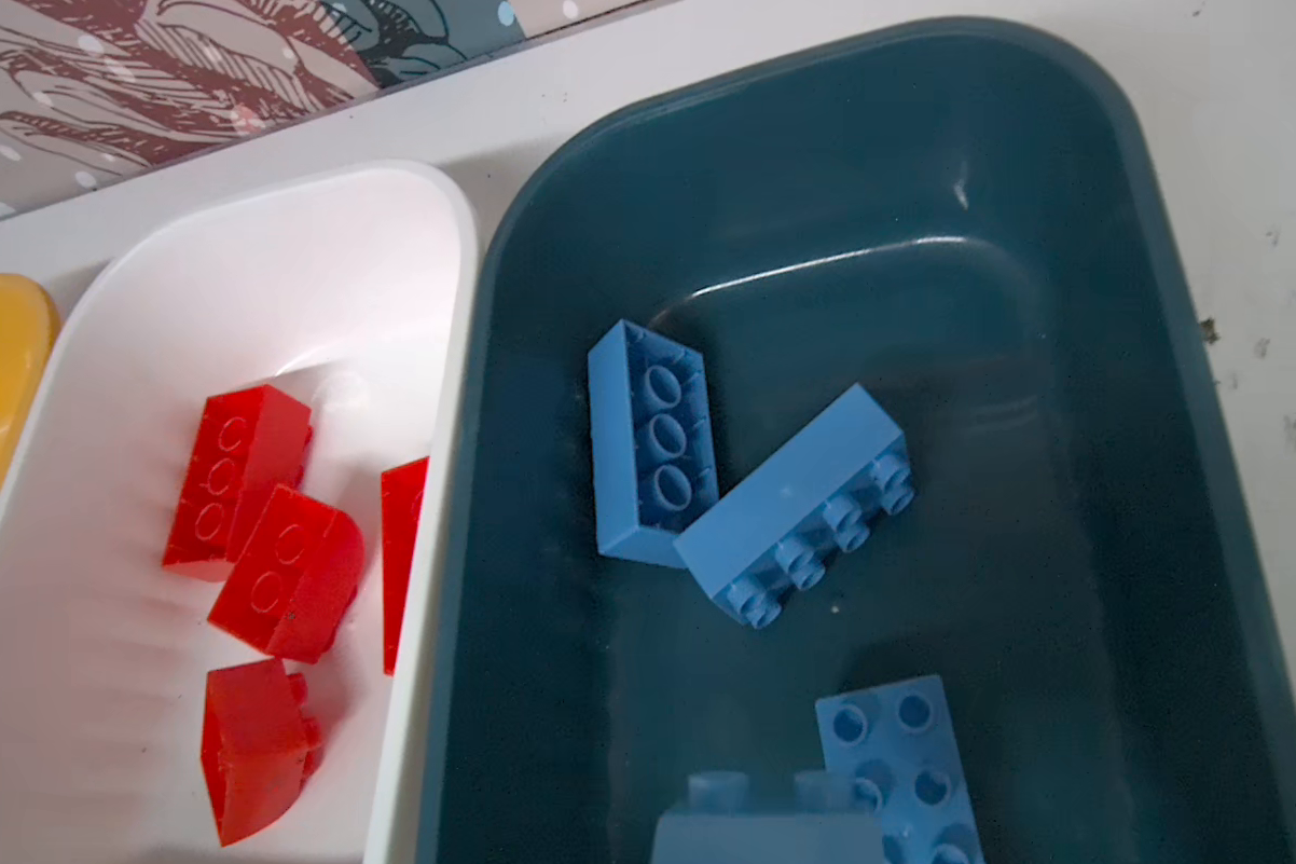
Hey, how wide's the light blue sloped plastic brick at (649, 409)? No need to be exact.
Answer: 4 cm
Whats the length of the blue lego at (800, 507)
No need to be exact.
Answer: 6 cm
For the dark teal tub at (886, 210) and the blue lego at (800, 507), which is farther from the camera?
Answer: the dark teal tub
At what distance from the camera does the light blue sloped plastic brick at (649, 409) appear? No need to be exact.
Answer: 22 cm
